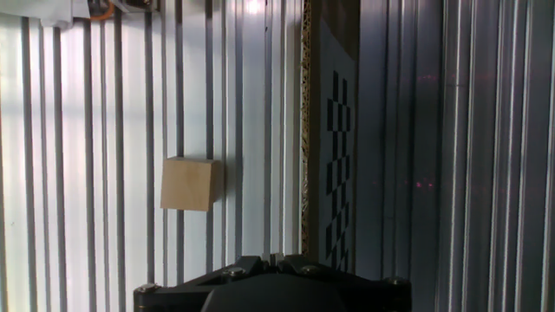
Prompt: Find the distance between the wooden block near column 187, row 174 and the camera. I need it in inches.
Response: About 18.8 inches.

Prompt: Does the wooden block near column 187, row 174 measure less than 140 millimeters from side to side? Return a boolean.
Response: True

